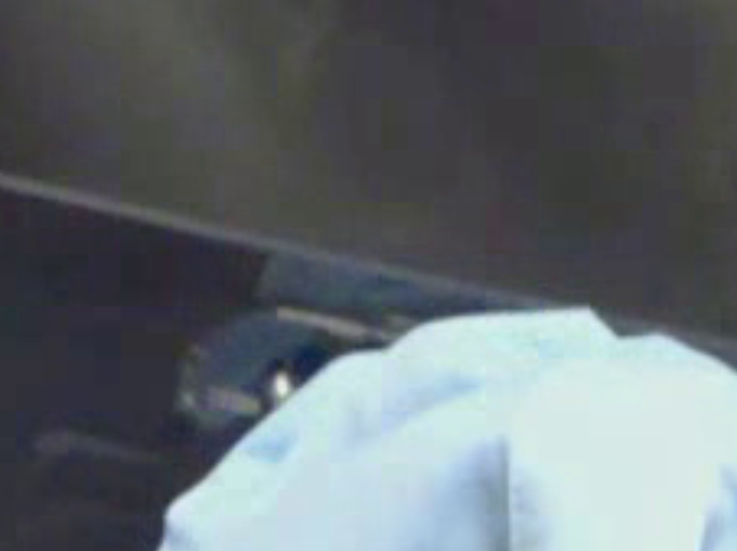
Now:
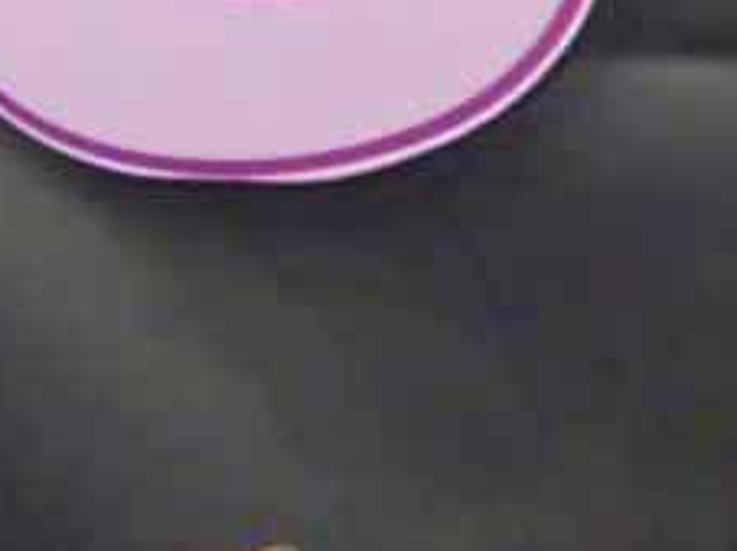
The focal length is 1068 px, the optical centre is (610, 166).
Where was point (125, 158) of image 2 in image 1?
out of view
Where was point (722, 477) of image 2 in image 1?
[556, 228]
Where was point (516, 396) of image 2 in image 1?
[430, 128]
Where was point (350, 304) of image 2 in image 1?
[332, 30]
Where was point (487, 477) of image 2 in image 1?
[386, 184]
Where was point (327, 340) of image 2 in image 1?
[305, 53]
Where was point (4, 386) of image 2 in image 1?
[28, 34]
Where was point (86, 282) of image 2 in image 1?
out of view
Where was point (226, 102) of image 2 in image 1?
out of view
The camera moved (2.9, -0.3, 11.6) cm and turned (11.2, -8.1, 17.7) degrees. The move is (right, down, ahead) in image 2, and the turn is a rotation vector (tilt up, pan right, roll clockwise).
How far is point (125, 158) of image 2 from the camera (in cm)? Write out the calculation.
In image 1: out of view, so can't triangulate
Depth ≈ 34.0 cm
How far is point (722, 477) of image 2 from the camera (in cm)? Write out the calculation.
In image 1: (556, 228)
Lens distortion: too large to triangulate
Depth ≈ 35.2 cm
